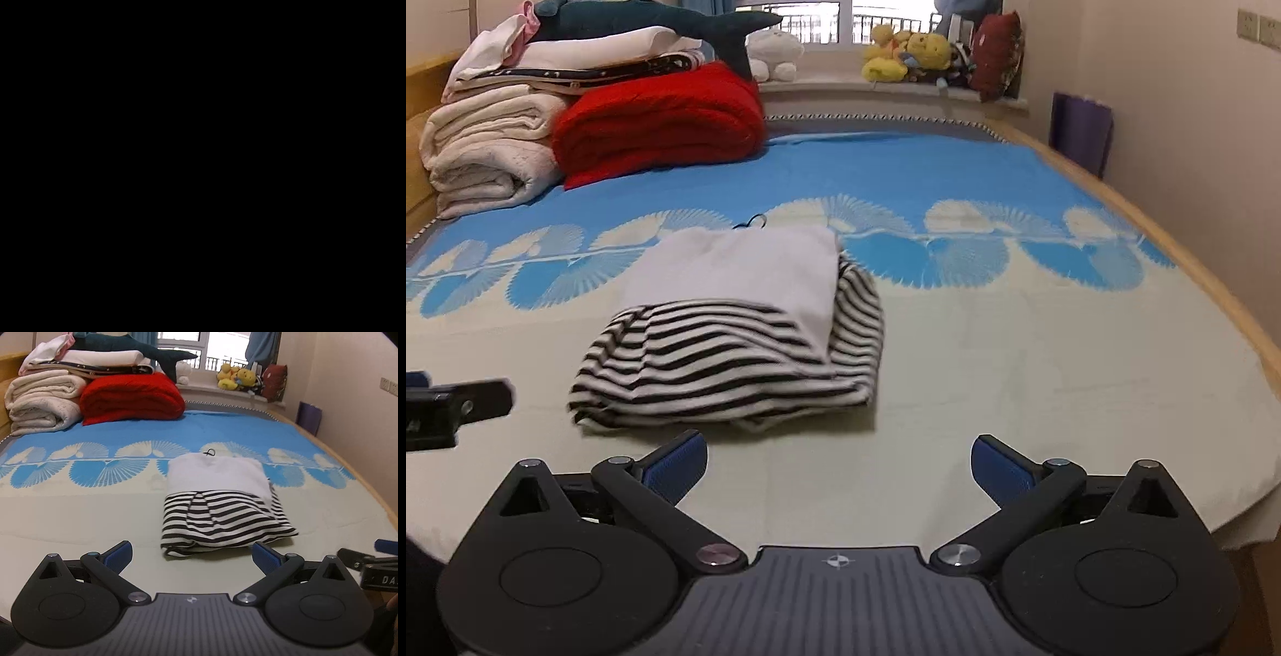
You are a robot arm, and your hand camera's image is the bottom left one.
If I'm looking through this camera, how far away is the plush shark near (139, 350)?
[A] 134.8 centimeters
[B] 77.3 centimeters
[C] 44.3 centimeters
B

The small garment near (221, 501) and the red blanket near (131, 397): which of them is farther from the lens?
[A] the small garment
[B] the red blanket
B

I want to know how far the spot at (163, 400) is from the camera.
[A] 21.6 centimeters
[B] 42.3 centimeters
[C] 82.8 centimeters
C

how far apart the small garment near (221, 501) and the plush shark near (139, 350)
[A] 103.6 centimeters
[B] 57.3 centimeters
A

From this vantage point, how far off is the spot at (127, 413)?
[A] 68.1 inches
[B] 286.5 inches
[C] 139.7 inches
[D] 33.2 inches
D

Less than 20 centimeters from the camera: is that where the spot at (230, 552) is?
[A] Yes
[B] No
B

